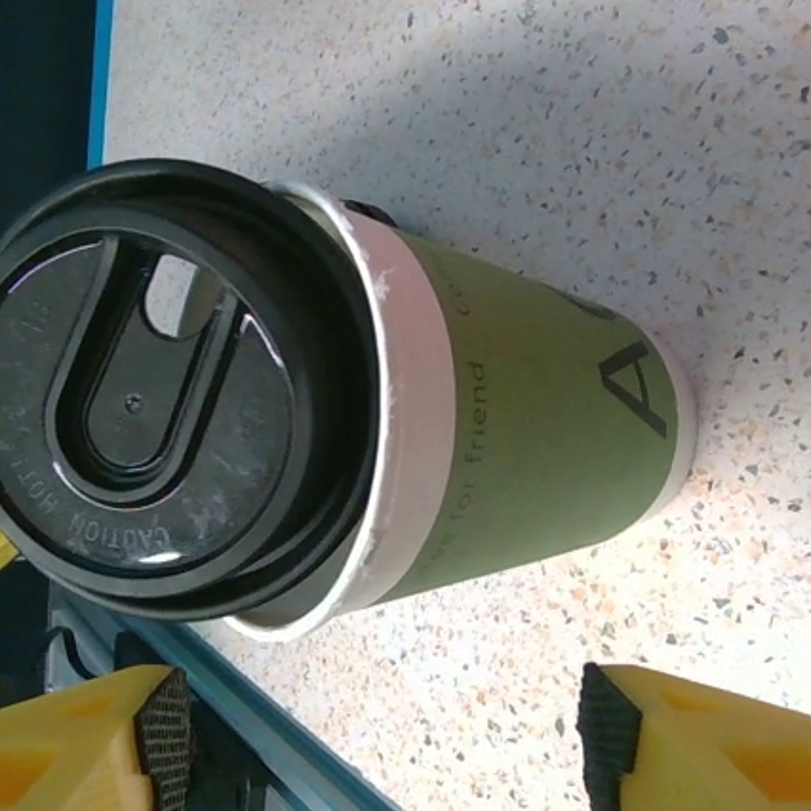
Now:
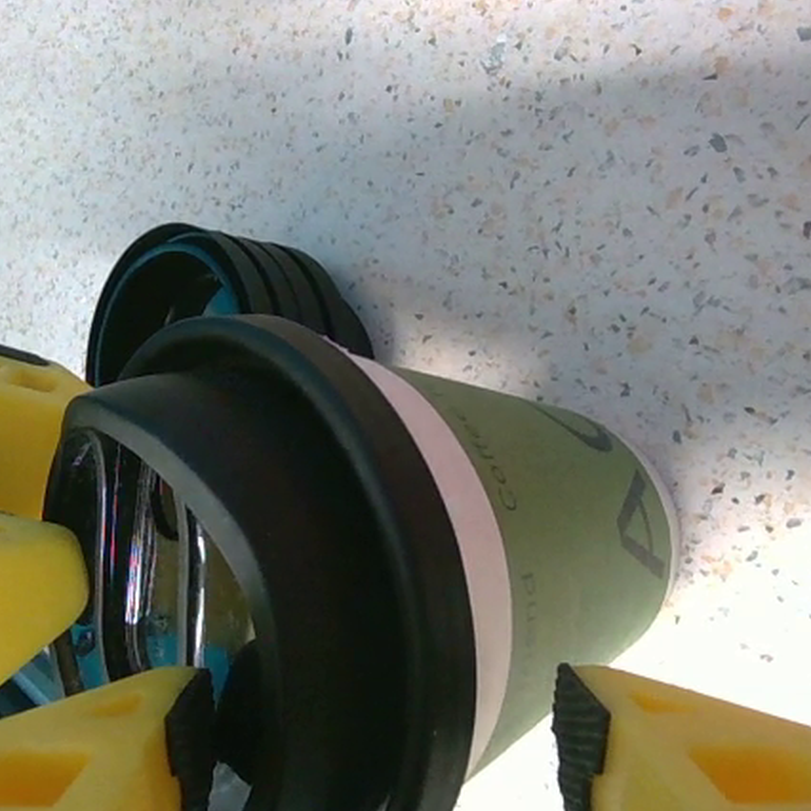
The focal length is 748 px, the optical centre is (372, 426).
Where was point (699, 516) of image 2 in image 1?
[724, 382]
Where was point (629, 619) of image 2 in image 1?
[639, 457]
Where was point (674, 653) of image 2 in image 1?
[710, 518]
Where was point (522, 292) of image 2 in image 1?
[560, 208]
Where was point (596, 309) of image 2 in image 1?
[623, 209]
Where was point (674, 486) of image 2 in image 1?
[699, 357]
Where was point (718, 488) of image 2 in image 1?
[740, 352]
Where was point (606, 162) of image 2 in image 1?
[625, 77]
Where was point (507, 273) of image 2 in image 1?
[546, 194]
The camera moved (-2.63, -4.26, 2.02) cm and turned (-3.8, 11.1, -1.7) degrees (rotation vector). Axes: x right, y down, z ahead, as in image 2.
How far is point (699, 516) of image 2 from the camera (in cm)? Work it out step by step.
Match in image 1: (724, 382)
Lens distortion: small
With the camera's turn undone = (724, 382) rotated by (3.8, -11.1, 1.7) degrees = (563, 344)
Disparity in y = 344 - 516 = -172 px
Pixels from centre = 344 - 426 = -82 px
Depth = (focal length * move down - pixels from centre * move ahead) / disparity = (748 * (-4.26) - (-82) * 2.02) / (-172) = (-3186.48 - (-165.64)) / (-172) = -3020.84 / (-172) = 17.6 cm
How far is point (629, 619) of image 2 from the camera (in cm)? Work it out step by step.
Match in image 1: (639, 457)
Lens distortion: small
With the camera's turn undone = (639, 457) rotated by (3.8, -11.1, 1.7) degrees = (484, 412)
Disparity in y = 412 - 619 = -207 px
Pixels from centre = 412 - 426 = -14 px
Depth = (focal length * move down - pixels from centre * move ahead) / disparity = (748 * (-4.26) - (-14) * 2.02) / (-207) = (-3186.48 - (-28.28)) / (-207) = -3158.2 / (-207) = 15.3 cm
